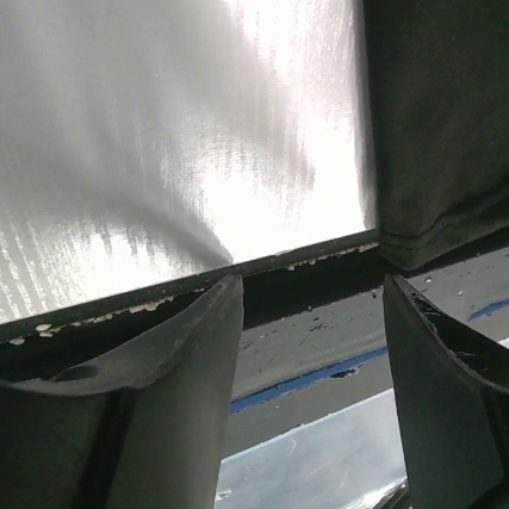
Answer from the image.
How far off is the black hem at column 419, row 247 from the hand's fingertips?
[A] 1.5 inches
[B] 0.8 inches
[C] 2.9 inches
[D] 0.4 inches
[A] 1.5 inches
